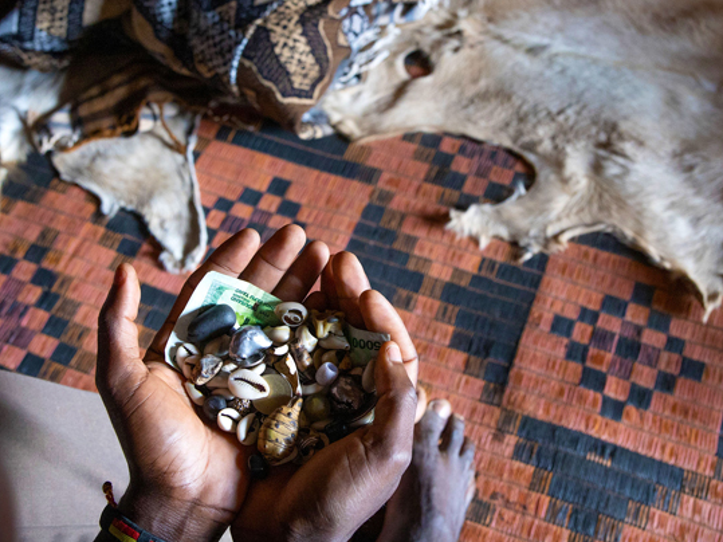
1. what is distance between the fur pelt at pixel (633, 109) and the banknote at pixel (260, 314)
about 50.1 cm
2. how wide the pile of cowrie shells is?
about 11.2 cm
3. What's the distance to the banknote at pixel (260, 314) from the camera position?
about 59.5 cm
